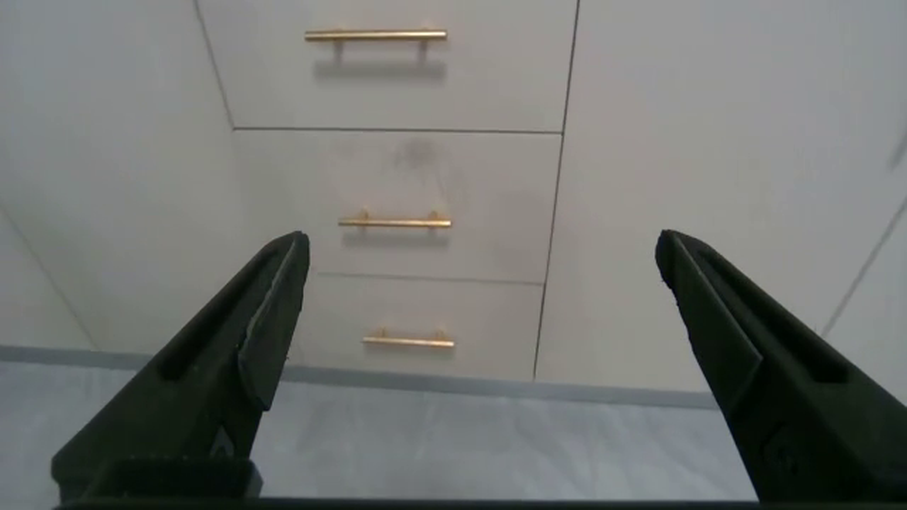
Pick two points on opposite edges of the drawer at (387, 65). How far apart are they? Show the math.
Physical span: about 41.7 cm
Edge pixels: (217, 65), (569, 65)
Span in pixels = 569 - 217 = 352 px
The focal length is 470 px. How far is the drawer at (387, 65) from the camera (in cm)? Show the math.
Depth = focal length * physical span / span in pixels = 470 * 41.7 / 352 = 55.7 cm
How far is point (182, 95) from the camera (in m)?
0.587
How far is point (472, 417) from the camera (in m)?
0.864
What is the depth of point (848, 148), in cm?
57.6
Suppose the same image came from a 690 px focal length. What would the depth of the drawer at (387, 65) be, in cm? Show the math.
Depth = focal length * physical span / span in pixels = 690 * 41.7 / 352 = 81.7 cm
